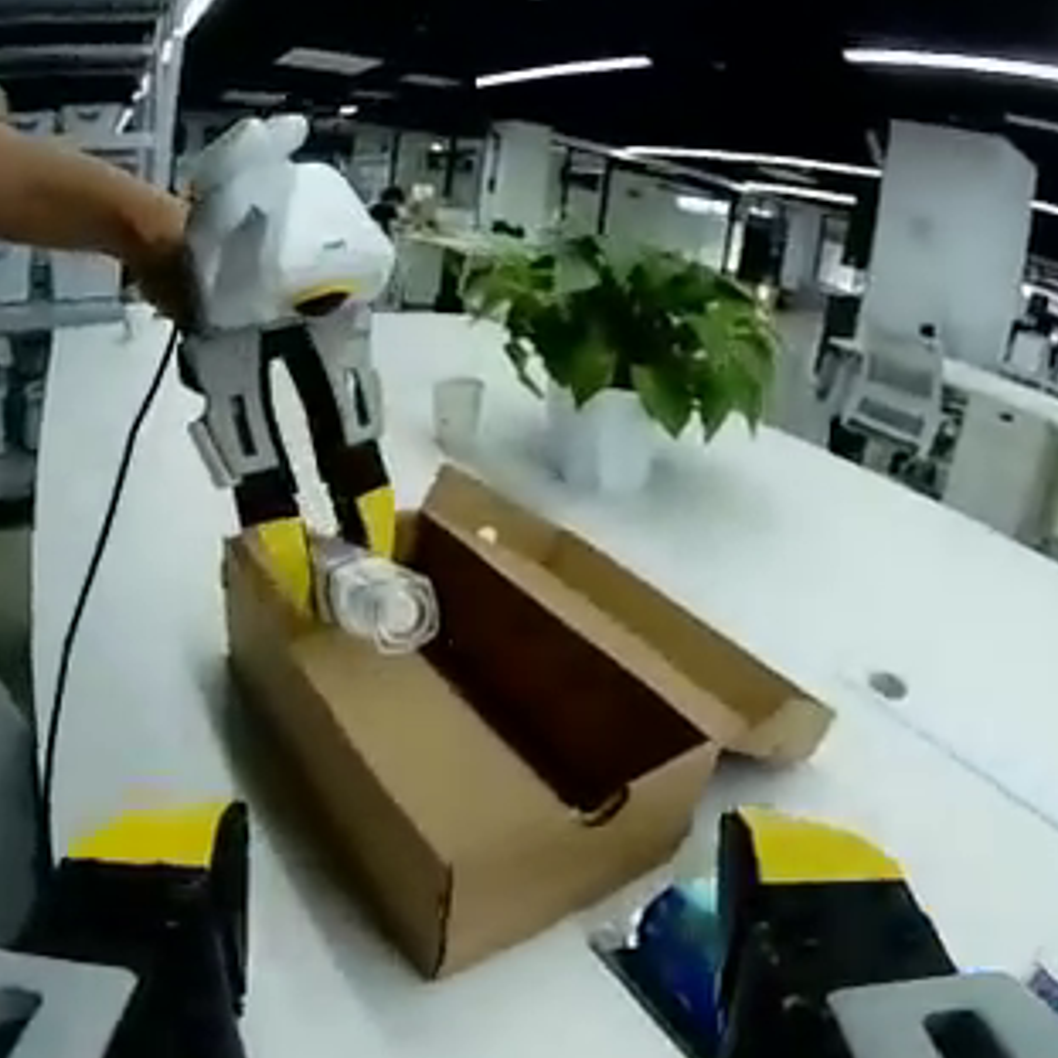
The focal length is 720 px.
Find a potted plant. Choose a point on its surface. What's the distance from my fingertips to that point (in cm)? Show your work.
Where the fingertips would meet: at (545, 769), depth ≈ 12.8 cm
Potted plant: at (648, 345), depth ≈ 77.1 cm
Forward = object depth − fingertip depth = 77.1 − 12.8 = 64.3 cm
Right of the fingertips ≈ 16.8 cm
Down from the fingertips ≈ -20.1 cm
Distance = √(forward² + right² + down²) = √(64.3² + 16.8² + (-20.1)²) = 69.4 cm
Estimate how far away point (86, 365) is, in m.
1.155
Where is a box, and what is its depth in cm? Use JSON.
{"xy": [498, 777], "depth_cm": 39.8}
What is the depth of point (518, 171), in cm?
608.8
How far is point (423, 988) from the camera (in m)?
0.260
